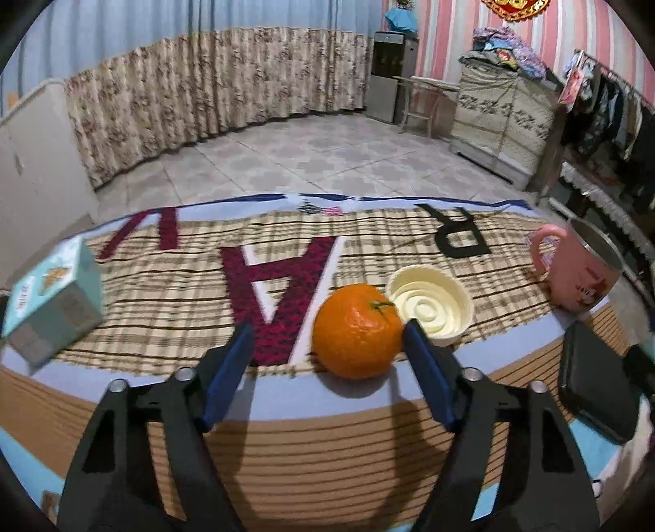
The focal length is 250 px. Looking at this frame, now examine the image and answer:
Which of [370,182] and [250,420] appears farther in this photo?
[370,182]

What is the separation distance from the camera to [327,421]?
11.0 cm

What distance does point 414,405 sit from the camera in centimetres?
11.7

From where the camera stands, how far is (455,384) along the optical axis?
0.07 metres

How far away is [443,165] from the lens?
1576 mm

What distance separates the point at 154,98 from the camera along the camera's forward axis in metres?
1.24

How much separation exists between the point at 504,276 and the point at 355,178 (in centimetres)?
121.4

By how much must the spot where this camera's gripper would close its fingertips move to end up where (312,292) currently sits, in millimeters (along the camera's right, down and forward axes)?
(-10, -13, 39)

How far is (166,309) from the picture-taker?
150 millimetres

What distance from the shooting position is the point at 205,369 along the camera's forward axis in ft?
0.24

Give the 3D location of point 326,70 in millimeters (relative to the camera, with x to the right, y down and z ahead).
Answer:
(-8, -1866, 1976)

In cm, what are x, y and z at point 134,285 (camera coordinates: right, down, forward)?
(-15.5, 2.0, 15.9)

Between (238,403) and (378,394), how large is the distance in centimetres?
7.6

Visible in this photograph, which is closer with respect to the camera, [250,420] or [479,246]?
[250,420]

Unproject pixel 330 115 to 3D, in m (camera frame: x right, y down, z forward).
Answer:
(0.030, -1.526, 2.350)

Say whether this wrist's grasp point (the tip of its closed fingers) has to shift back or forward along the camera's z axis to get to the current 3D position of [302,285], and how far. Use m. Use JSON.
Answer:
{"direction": "forward", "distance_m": 0.043}

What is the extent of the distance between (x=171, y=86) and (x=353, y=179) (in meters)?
1.53

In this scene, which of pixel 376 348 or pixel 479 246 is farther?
pixel 479 246

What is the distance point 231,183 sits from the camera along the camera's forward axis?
1.24 metres

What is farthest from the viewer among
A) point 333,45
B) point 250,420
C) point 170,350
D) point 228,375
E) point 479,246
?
point 333,45

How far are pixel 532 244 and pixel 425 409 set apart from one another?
18.4 centimetres

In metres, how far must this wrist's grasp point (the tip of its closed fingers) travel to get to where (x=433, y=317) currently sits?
0.07

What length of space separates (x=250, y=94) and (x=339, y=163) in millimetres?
1160

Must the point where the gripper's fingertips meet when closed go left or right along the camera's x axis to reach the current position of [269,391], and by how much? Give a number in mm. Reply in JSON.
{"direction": "left", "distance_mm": 31}

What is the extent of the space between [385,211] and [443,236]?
0.06m

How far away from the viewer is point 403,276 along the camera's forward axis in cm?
16.8

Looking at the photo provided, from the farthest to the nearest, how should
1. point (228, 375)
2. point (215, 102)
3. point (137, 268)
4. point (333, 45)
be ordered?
point (333, 45), point (215, 102), point (137, 268), point (228, 375)
